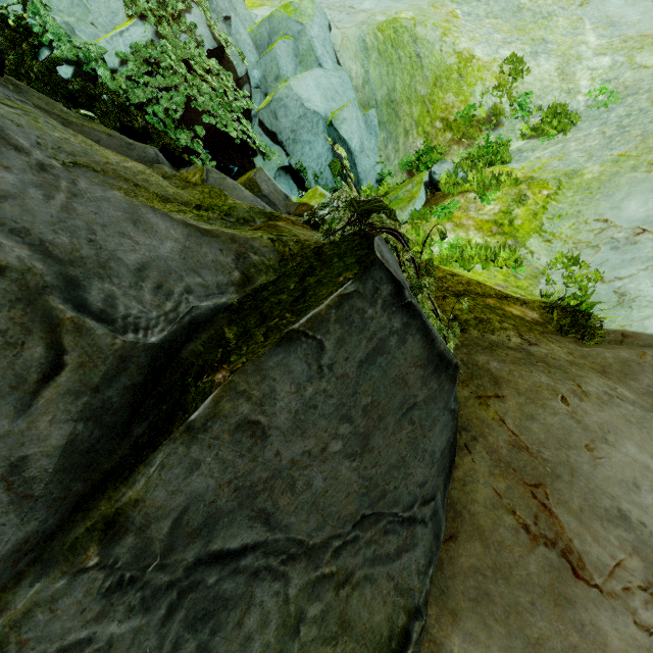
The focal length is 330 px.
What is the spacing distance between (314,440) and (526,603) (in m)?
2.36

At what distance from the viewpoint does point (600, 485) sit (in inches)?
106

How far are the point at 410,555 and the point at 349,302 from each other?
157 cm

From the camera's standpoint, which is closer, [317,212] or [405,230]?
[317,212]

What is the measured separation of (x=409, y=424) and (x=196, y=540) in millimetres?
1117

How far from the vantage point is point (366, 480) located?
5.41 ft

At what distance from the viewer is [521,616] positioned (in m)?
2.36

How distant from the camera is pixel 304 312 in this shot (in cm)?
129

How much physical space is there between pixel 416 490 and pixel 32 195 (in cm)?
218

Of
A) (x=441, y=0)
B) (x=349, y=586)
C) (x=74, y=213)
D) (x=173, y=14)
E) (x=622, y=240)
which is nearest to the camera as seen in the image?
(x=74, y=213)

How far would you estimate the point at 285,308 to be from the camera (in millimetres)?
1372

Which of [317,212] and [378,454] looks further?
[317,212]

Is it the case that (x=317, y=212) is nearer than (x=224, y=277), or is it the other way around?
(x=224, y=277)

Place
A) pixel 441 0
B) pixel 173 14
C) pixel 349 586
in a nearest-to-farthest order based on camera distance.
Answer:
pixel 349 586
pixel 173 14
pixel 441 0

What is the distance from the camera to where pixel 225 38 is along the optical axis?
8953 mm

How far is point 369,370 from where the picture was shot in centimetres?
149

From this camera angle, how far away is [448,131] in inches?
424

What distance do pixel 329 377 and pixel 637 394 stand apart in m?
3.97

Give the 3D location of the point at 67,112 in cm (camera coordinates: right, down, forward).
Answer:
(-378, -312, 477)

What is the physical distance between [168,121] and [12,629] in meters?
8.71

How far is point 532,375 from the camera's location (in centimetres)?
306

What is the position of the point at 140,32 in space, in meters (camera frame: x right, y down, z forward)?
(-3.87, -6.12, 6.79)

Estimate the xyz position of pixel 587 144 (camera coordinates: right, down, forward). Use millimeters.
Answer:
(6500, -4541, 8141)
